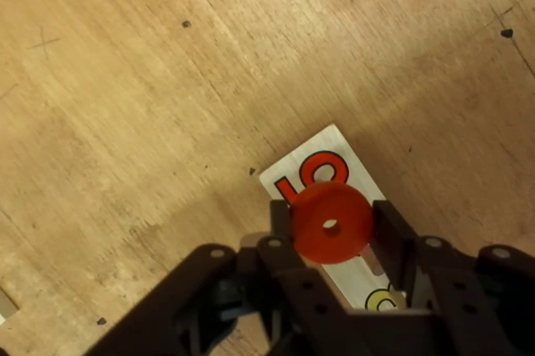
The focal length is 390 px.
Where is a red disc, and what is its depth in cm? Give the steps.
Position in the image: (338, 248)
Edge pixels: (328, 182), (335, 263)
Size in pixels = sqrt((335 - 328)^2 + (263 - 182)^2) = 81 px
True size ≈ 3.5 cm
Depth = focal length * true size / size in pixels = 390 * 3.5 / 81 = 16.9 cm
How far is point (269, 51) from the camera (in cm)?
22.1
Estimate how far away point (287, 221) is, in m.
0.144
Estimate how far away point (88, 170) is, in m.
0.237
